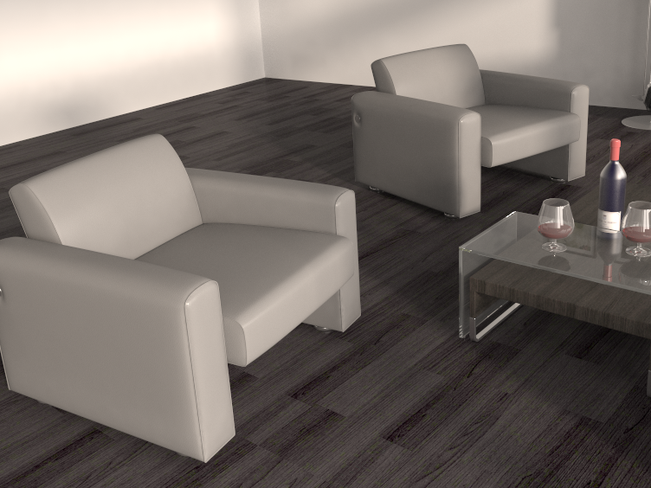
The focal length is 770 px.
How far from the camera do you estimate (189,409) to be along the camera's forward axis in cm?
206

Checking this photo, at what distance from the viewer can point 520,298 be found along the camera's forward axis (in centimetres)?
250

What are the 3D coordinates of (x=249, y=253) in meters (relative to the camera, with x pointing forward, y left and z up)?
(2.47, 0.24, -0.03)

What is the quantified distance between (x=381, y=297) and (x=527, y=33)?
3678 mm

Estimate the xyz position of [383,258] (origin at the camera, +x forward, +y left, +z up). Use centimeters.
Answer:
(340, -26, -6)

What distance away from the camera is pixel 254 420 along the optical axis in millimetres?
2341

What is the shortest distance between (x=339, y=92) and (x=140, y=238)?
4584 mm

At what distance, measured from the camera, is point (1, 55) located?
564cm

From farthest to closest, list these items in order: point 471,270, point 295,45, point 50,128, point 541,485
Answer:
point 295,45 → point 50,128 → point 471,270 → point 541,485

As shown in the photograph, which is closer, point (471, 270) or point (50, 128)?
point (471, 270)

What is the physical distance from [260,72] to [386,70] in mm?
3957

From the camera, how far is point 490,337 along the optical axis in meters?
2.72

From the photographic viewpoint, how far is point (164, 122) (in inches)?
244

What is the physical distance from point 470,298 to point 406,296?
1.49 feet

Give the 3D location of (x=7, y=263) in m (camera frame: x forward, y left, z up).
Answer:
(2.25, 0.95, -0.06)

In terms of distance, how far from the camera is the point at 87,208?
7.96 ft

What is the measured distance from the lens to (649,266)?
2368 millimetres

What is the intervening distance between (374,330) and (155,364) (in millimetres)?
988

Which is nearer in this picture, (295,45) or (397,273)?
(397,273)

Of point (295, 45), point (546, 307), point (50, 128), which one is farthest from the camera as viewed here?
point (295, 45)

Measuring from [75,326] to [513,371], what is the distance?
1367mm

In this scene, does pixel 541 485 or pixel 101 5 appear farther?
pixel 101 5

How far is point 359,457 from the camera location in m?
2.16
